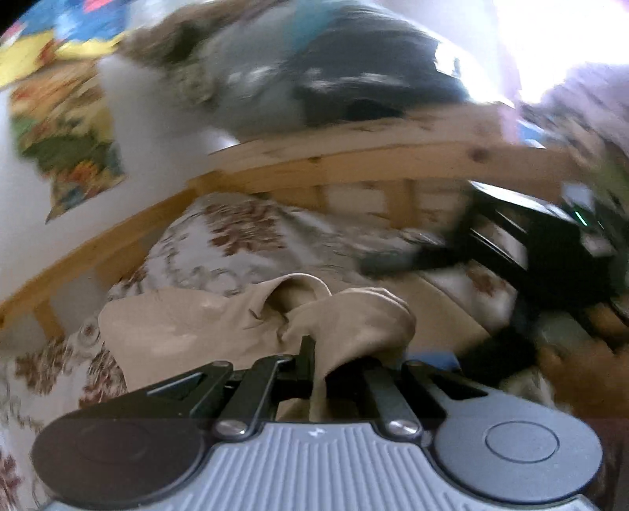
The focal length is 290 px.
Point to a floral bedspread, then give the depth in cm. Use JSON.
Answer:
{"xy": [235, 244], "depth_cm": 51.2}

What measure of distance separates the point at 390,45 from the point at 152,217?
1.956 ft

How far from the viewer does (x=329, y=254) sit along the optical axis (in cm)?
49.5

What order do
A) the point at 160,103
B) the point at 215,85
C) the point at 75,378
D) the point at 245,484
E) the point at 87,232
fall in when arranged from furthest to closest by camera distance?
the point at 160,103
the point at 87,232
the point at 215,85
the point at 75,378
the point at 245,484

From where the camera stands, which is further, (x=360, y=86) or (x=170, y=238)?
(x=170, y=238)

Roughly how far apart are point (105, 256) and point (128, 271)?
68 mm

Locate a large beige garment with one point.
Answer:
(184, 326)

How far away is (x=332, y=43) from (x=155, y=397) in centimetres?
47.0

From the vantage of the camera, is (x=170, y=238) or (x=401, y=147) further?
(x=170, y=238)

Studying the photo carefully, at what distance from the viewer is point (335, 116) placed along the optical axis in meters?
0.417

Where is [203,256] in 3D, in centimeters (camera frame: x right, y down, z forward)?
(-20.3, -2.8, 50.0)

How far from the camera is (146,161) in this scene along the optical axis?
61.7cm

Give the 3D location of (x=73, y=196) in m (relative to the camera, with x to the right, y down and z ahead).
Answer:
(-0.554, -0.171, 0.477)

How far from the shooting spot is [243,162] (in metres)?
0.650

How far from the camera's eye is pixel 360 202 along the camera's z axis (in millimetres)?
529

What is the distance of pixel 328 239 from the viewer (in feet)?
1.645

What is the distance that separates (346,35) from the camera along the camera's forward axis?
1.073 ft

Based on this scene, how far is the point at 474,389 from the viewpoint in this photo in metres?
0.072

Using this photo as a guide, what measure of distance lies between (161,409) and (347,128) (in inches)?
20.11
